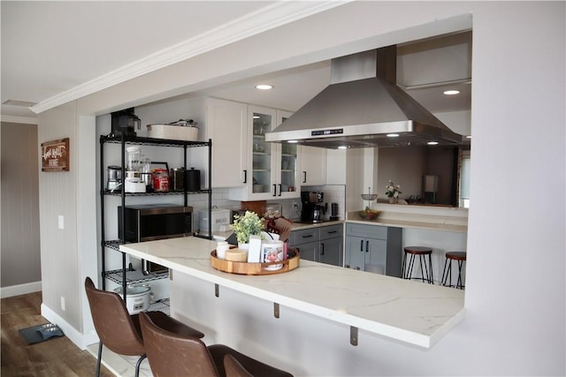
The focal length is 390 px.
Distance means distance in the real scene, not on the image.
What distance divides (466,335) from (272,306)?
3.23ft

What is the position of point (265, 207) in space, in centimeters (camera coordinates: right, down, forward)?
(-20, 23, 463)

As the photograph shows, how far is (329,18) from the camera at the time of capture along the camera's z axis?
1.55m

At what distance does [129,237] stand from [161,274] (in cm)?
49

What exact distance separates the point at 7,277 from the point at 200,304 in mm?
3909

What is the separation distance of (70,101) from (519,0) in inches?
140

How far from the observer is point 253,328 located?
215 cm

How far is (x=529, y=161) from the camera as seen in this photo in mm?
1148

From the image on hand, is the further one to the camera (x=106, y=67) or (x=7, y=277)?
(x=7, y=277)

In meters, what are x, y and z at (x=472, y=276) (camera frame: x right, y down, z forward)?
(0.62, 0.29, 1.27)

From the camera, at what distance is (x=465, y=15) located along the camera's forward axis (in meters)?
1.25

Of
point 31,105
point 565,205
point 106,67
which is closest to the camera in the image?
point 565,205

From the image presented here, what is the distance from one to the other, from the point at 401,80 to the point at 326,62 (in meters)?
0.86

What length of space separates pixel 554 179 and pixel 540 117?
182mm

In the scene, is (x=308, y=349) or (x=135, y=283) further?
(x=135, y=283)

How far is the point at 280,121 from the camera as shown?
449 centimetres

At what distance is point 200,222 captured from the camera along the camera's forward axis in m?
4.02

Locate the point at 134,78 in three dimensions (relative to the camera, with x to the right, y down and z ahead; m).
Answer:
(-1.02, -0.76, 2.69)

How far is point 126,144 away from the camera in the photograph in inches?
142

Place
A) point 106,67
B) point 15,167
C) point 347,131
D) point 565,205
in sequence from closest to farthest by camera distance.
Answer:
point 565,205, point 347,131, point 106,67, point 15,167

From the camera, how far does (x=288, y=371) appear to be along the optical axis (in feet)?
6.51

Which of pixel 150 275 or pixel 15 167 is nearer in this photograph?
pixel 150 275

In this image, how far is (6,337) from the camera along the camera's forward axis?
3.79 meters
